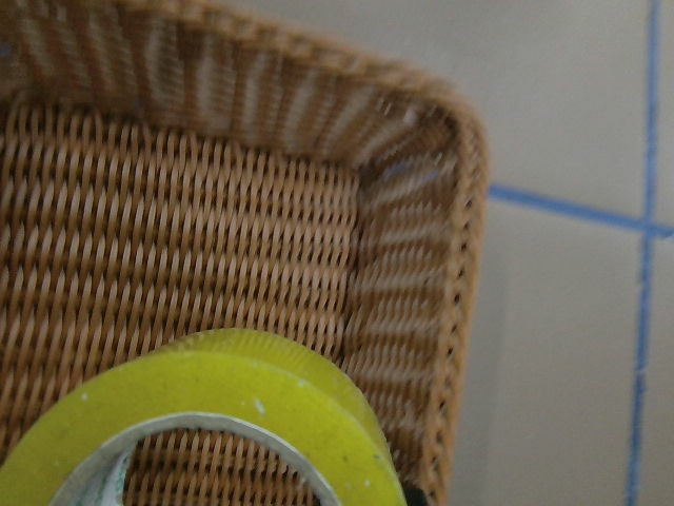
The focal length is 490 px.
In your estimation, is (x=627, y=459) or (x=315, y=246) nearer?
(x=315, y=246)

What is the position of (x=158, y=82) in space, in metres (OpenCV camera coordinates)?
(-0.077, -0.074, 0.210)

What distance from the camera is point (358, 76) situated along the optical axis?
8.12 inches

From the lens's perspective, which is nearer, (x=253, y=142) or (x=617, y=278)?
(x=253, y=142)

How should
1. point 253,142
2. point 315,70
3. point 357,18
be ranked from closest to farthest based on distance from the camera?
point 315,70 < point 253,142 < point 357,18

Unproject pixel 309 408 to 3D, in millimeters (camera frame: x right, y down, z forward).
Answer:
(-6, 30, 98)

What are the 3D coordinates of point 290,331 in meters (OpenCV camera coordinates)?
(-0.024, 0.038, 0.245)

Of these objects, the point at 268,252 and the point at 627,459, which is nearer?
the point at 268,252

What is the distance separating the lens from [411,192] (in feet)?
0.789

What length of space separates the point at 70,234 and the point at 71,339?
1.81 inches

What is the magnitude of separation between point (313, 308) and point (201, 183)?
0.082m

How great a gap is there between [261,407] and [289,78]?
15.4 centimetres

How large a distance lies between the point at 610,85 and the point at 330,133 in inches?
8.87

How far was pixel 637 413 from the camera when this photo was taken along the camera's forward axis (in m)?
0.334

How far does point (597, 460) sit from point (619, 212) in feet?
0.546

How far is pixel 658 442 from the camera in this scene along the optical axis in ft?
1.112

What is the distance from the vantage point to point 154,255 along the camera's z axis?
22.7 centimetres

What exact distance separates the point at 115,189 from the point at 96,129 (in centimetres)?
2.8

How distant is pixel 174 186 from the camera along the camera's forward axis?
0.231 meters

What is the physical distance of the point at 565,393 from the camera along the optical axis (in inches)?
12.35

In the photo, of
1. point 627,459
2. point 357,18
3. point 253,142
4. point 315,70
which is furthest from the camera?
point 627,459

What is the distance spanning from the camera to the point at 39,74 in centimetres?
20.3

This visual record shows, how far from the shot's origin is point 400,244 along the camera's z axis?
0.789 ft
